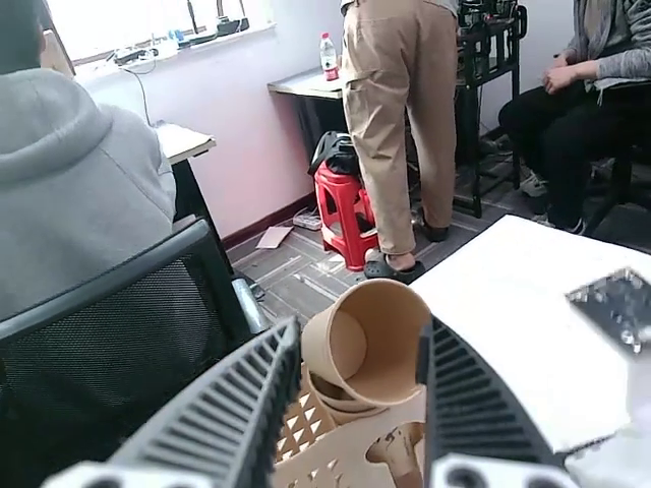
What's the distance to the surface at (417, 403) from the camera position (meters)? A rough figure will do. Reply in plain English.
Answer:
0.3 m from the camera.
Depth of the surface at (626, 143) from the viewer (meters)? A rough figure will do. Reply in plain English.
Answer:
Its depth is about 1.6 m.
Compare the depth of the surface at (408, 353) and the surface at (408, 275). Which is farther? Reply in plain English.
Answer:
The surface at (408, 275) lies farther out.
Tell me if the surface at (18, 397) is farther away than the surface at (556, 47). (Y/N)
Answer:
N
